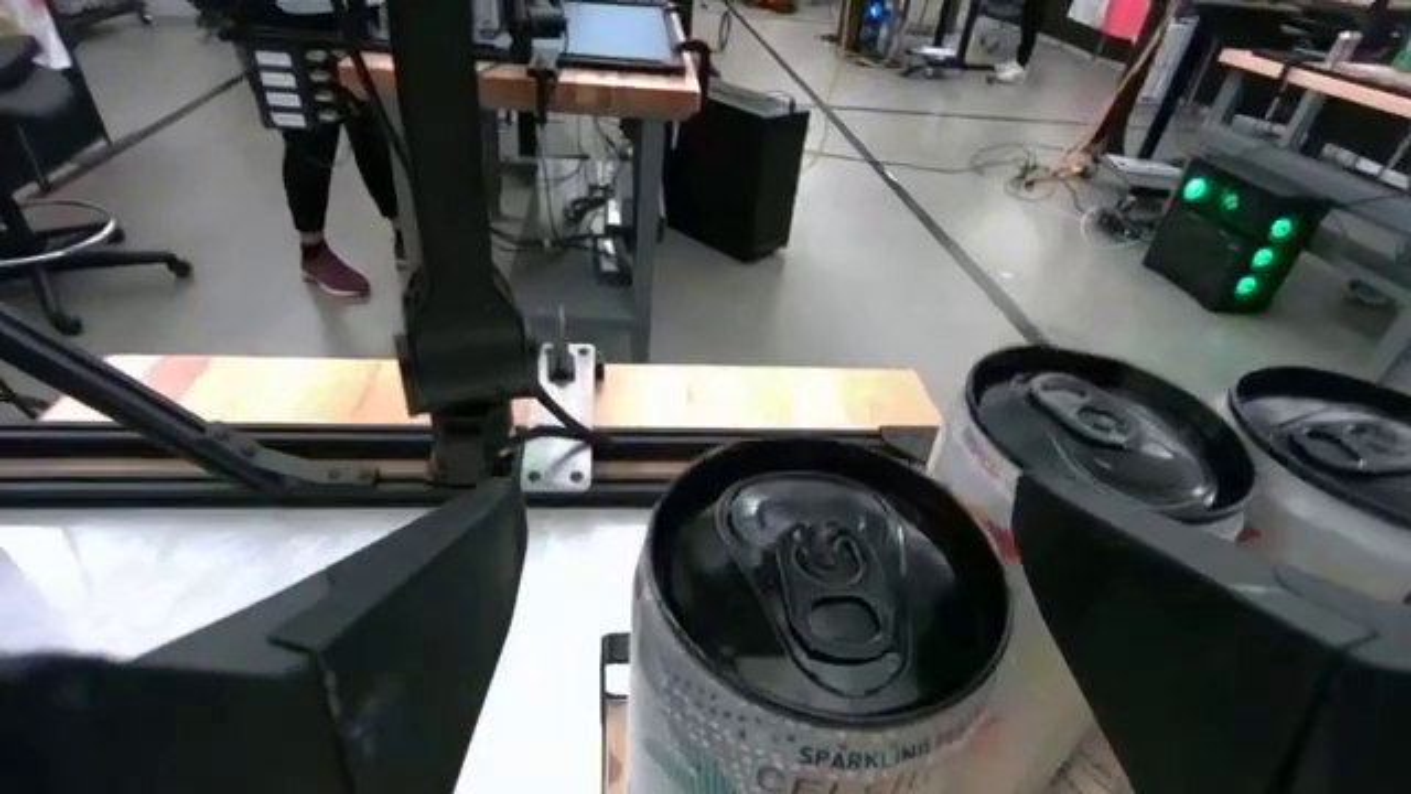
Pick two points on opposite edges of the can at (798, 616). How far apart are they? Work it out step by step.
Real size ≈ 5.8 cm
Endpoints: (633, 616), (1008, 616)
Size in pixels = 1008 - 633 = 375 px
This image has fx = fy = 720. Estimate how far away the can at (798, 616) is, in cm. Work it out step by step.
Distance from the camera = focal length · real size / size in pixels = 720 · 5.8 / 375 = 11.1 cm
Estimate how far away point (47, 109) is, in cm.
205.5
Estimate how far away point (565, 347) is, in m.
0.648
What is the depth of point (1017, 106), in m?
4.836
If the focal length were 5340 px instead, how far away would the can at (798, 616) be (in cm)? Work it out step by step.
Distance from the camera = focal length · real size / size in pixels = 5340 · 5.8 / 375 = 82.6 cm
